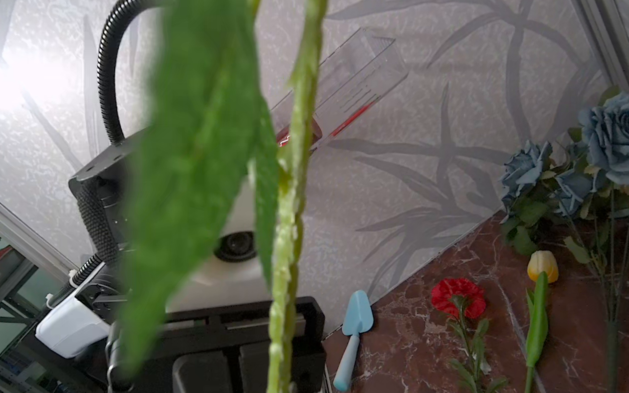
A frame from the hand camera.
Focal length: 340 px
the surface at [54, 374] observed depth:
13.3 in
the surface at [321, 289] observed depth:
29.8 in
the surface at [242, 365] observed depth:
5.2 in
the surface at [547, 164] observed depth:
21.6 in
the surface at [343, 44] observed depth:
24.1 in
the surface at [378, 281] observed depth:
30.3 in
